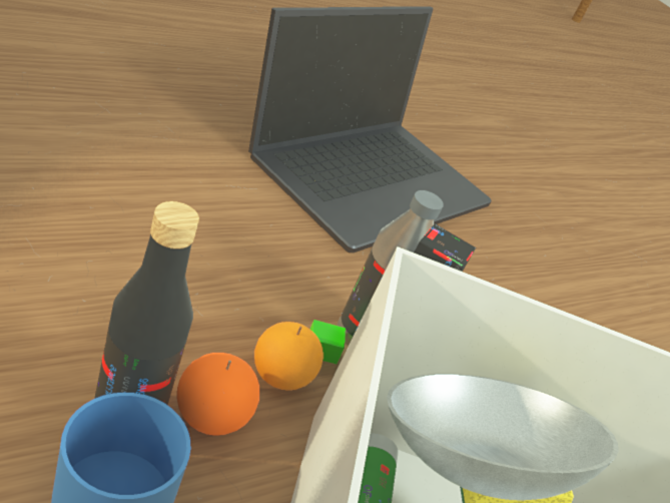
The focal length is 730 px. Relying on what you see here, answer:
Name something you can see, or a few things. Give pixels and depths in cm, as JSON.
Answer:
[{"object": "block", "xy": [329, 340], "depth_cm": 75.5}, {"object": "laptop", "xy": [350, 120], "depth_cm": 112.4}, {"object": "bowl", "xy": [500, 435], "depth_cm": 55.3}, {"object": "bottle", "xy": [152, 312], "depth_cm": 52.6}]

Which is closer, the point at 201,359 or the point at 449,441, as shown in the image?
the point at 449,441

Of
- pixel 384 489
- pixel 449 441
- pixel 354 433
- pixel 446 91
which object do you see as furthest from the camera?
pixel 446 91

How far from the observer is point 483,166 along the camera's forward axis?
48.63 inches

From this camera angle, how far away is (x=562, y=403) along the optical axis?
0.55 meters

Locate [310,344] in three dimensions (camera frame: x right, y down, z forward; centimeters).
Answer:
(-2.3, 8.8, 69.6)

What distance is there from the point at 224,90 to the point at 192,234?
688mm

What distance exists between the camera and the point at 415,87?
139.7cm

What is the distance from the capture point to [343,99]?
108.7 centimetres

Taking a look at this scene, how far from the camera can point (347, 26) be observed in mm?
1014

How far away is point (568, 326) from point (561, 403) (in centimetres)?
6.8

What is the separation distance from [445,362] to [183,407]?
227 mm

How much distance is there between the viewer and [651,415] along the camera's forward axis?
0.62 metres

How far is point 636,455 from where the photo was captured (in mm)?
653

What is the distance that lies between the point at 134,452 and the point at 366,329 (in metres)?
0.22

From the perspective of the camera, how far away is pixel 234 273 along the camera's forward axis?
2.716 feet

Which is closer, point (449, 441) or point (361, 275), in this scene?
point (449, 441)

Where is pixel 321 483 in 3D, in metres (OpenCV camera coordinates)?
(-0.009, 0.158, 0.497)
